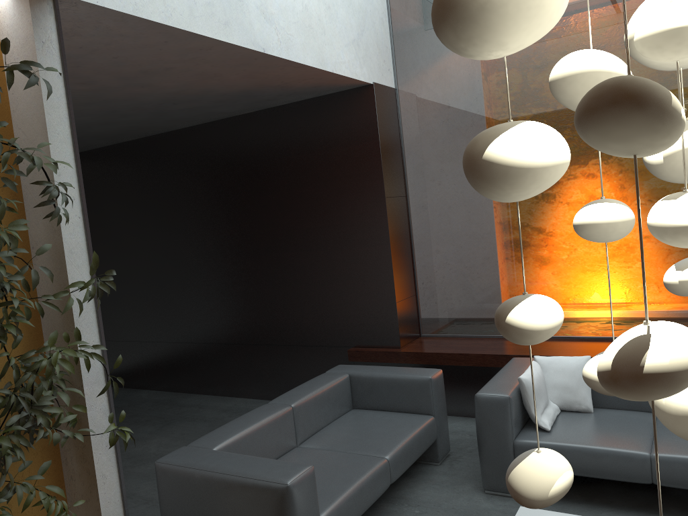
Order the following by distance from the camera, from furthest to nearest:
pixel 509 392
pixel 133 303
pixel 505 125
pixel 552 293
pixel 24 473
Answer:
1. pixel 133 303
2. pixel 552 293
3. pixel 509 392
4. pixel 24 473
5. pixel 505 125

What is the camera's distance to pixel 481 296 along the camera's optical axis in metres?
5.51

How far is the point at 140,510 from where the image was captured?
410cm

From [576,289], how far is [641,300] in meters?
0.50

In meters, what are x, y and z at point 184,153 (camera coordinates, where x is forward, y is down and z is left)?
(6.53, -1.15, 1.75)

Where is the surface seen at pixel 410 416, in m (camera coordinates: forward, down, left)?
(4.26, 1.14, -0.48)

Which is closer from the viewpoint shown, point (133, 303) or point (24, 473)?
point (24, 473)

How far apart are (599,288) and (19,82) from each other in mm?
4393

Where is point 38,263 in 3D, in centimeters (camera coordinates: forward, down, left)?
(276, 3, 141)

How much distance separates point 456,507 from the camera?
12.1 ft

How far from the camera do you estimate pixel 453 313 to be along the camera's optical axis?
5.67 metres

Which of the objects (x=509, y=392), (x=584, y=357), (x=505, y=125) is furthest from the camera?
(x=584, y=357)

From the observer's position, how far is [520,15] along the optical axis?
625 mm

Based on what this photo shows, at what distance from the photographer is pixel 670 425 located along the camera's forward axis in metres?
0.65

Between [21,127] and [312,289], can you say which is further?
[312,289]

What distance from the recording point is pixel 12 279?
234cm

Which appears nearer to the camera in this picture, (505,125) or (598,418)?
(505,125)

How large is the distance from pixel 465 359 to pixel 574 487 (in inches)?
57.7

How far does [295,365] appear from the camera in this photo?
6104 mm

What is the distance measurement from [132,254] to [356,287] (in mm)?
3079

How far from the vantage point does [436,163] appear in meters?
5.58

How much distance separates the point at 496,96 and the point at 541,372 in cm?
252

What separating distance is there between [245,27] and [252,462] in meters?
2.64
